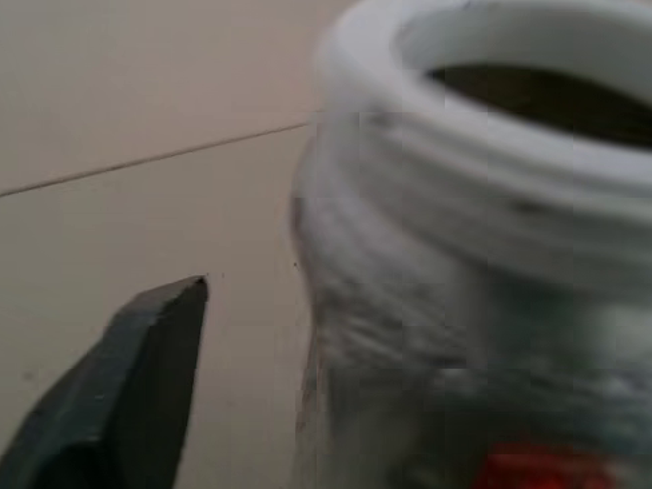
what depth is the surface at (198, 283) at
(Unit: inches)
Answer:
It's about 3.6in away.
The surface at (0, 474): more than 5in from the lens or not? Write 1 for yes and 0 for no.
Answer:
0
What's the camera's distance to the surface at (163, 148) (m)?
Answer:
Close to 0.216m.
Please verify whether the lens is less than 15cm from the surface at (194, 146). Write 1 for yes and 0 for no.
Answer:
0
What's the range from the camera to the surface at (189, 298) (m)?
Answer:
Roughly 0.086m.
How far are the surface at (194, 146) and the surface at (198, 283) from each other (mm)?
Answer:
Looks like 139mm.
